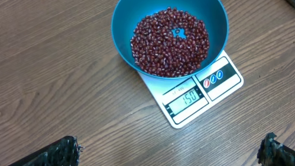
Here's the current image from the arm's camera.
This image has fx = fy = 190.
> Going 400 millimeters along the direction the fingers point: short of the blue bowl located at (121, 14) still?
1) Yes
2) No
2) No
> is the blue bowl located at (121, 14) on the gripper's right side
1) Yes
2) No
2) No
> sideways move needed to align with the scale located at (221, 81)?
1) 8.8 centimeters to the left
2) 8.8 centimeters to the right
2) 8.8 centimeters to the right
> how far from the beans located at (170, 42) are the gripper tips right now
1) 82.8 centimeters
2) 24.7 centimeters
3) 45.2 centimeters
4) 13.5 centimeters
2) 24.7 centimeters
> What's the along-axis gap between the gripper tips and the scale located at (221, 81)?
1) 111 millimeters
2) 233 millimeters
2) 233 millimeters
